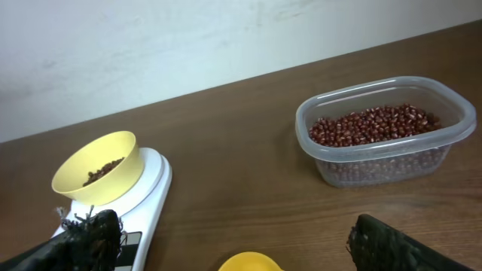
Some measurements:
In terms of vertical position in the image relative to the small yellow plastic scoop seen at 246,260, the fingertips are further up.
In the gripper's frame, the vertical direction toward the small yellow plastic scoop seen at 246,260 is down.
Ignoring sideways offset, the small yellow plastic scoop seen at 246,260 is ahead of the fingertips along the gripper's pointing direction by 7.8 cm.
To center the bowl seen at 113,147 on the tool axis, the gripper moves 20.1 cm left and 10.7 cm down.
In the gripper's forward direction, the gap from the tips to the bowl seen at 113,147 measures 27.1 cm.
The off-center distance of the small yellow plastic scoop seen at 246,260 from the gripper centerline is 0.6 cm right.
